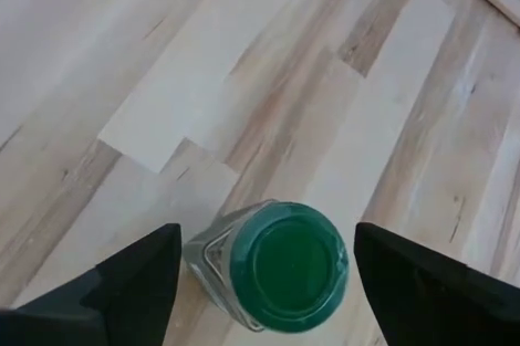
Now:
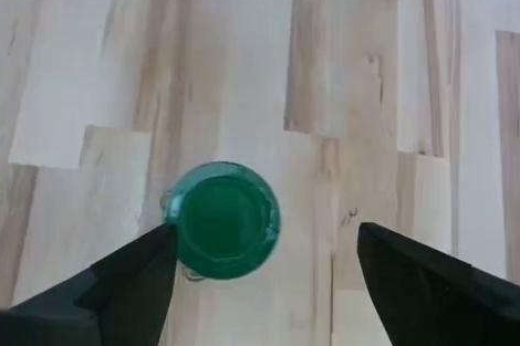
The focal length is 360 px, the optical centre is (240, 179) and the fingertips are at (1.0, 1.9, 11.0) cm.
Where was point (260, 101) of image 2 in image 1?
[350, 186]
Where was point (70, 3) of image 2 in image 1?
[218, 22]
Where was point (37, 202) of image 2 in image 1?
[104, 187]
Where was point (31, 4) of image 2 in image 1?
[184, 7]
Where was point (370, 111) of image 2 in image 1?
[438, 244]
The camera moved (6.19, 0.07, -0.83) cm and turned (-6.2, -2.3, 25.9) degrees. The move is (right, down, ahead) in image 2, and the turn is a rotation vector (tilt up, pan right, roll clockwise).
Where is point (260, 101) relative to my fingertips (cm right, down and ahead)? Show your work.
Same point in image 1: (350, 186)
Lens distortion: small
Corrected for the turn = (350, 186) rotated by (6.2, 2.3, -25.9) degrees = (350, 95)
Shift in x = 350 - 260 = 90 px
Pixels from centre = 350 - 240 = 110 px
Depth = (focal length * move right - pixels from centre * move ahead) / shift = (360 * 6.19 - 110 * (-0.83)) / 90 = (2228.4 - (-91.3)) / 90 = 2319.7 / 90 = 25.8 cm
Right of the camera = (x - centre x) * depth / focal length = (260 - 240) * 25.8 / 360 = 1.4 cm
Down from the camera = (y - centre y) * depth / focal length = (101 - 179) * 25.8 / 360 = -5.6 cm
Offset = (right, down, depth) - fingertips = (1.4, -5.6, 25.8) - (1.0, 1.9, 11.0) = (0.4, -7.5, 14.8) cm
Between the fingers? no
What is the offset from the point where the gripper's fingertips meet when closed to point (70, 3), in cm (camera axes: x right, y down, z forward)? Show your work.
Same point in image 1: (218, 22)
Lens distortion: small
Corrected for the turn = (218, 22) rotated by (6.2, 2.3, -25.9) degrees = (153, -1)
Shift in x = 153 - 70 = 83 px
Pixels from centre = 153 - 240 = -87 px
Depth = (focal length * move right - pixels from centre * move ahead) / shift = (360 * 6.19 - (-87) * (-0.83)) / 83 = (2228.4 - 72.21) / 83 = 2156.19 / 83 = 26.0 cm
Right of the camera: about -12.4 cm
Down from the camera: about -12.9 cm
Offset = (right, down, depth) - fingertips = (-12.4, -12.9, 26.0) - (1.0, 1.9, 11.0) = (-13.4, -14.8, 15.0) cm
Between the fingers? no
